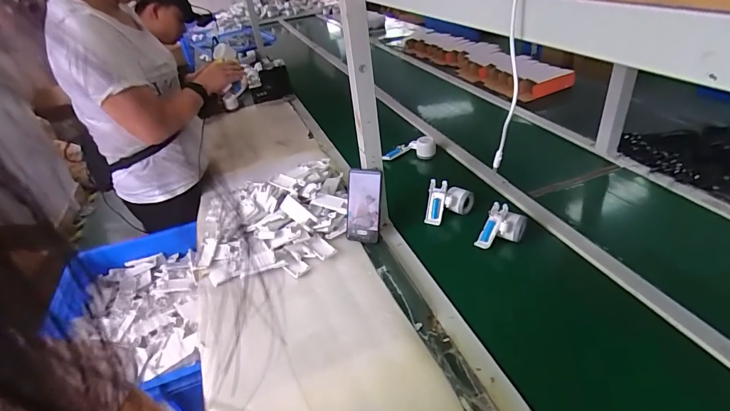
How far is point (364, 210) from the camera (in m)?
0.90
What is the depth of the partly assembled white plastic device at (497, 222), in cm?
86.8
